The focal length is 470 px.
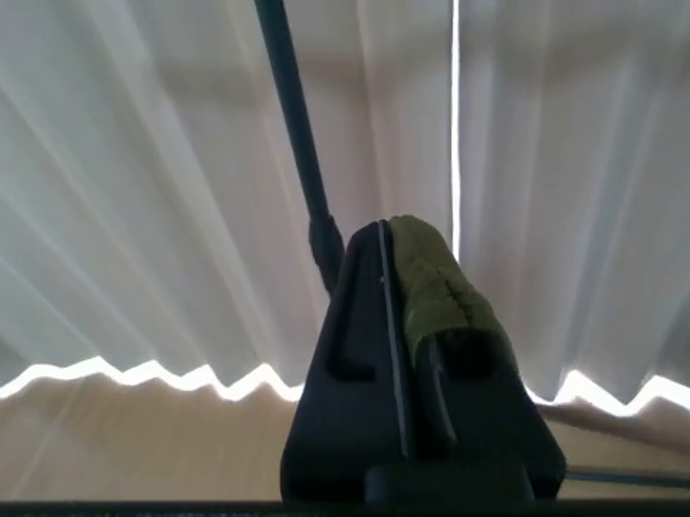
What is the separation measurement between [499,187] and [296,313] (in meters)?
0.51

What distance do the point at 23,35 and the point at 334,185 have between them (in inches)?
18.53

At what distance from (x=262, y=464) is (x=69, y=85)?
0.88m

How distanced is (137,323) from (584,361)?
1012 millimetres

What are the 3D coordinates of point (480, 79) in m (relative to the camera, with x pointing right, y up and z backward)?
(0.167, 0.219, -0.573)

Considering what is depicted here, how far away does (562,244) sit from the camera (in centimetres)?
74.5

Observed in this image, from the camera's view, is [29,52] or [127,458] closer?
[29,52]

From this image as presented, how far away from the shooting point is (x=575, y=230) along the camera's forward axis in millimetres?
714

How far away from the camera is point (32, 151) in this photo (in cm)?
79.6

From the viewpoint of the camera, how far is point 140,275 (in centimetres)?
97.4

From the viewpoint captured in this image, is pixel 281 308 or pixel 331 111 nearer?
pixel 331 111

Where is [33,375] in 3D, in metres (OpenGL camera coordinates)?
(-0.918, -0.346, -1.414)

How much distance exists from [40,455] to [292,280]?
0.89 m

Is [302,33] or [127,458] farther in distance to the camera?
[127,458]

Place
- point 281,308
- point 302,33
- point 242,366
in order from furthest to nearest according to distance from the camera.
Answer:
point 242,366 > point 281,308 > point 302,33

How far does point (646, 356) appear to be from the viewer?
2.988 feet

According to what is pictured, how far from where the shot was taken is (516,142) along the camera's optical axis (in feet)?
2.13

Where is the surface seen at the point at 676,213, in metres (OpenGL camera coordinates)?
(0.488, 0.067, -0.677)

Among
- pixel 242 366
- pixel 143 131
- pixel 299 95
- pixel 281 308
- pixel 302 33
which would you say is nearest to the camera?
pixel 299 95

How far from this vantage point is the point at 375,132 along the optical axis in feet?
2.32

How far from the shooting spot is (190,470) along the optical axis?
113.6cm

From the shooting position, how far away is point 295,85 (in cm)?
35.1

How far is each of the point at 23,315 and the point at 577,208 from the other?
128.3 centimetres
